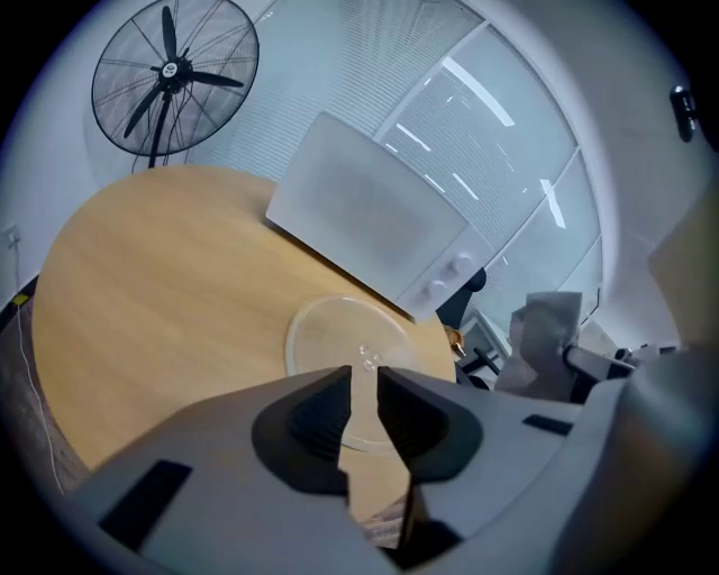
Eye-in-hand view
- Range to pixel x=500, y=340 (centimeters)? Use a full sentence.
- In this image, the depth of pixel x=500, y=340 is roughly 104.5 cm.
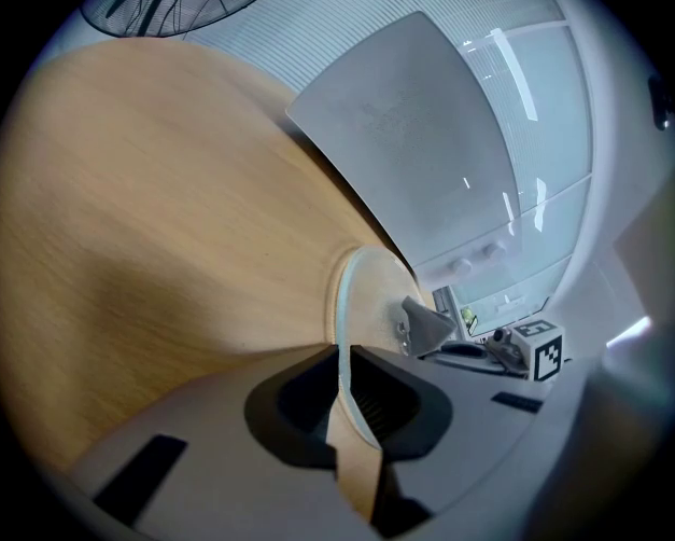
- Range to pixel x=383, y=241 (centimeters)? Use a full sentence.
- In this image, the depth of pixel x=383, y=241 is roughly 30.5 cm.
